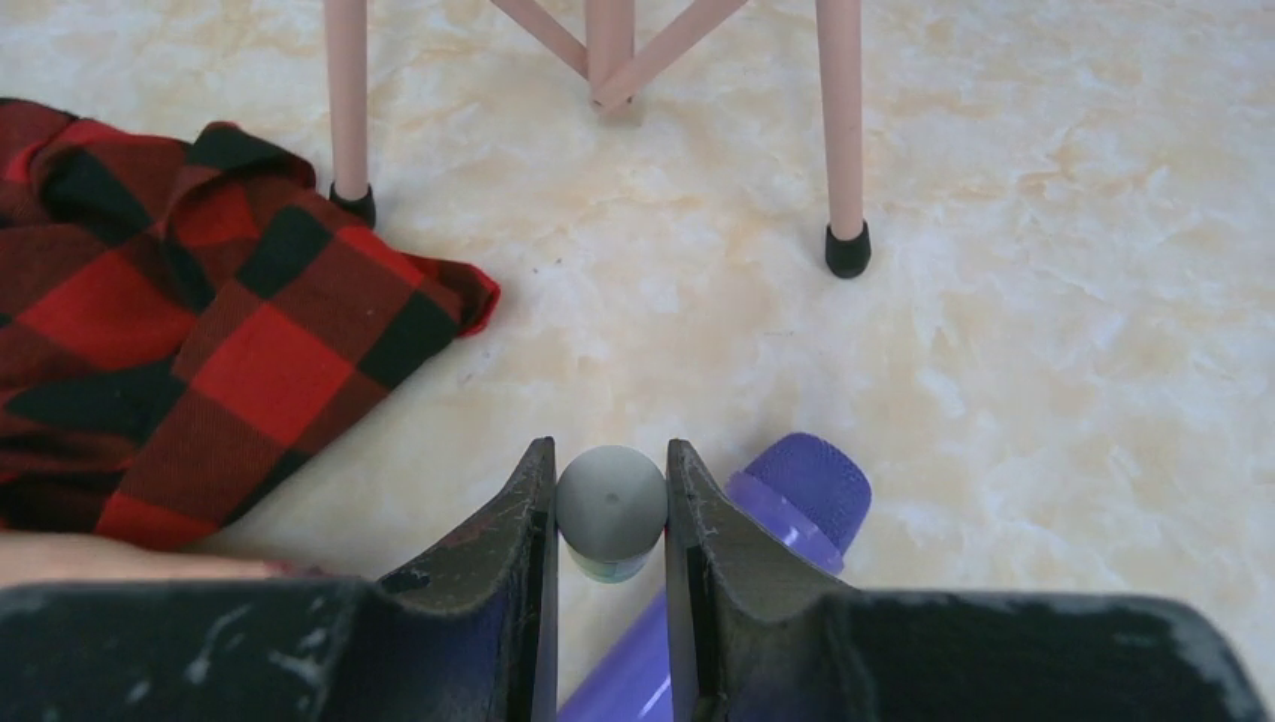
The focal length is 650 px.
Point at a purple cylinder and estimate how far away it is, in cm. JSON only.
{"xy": [803, 492], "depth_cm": 21.6}
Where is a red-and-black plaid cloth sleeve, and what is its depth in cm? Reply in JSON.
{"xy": [218, 319], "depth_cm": 22.5}
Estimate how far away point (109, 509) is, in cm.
20.9
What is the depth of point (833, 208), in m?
0.265
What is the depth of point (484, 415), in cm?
27.2
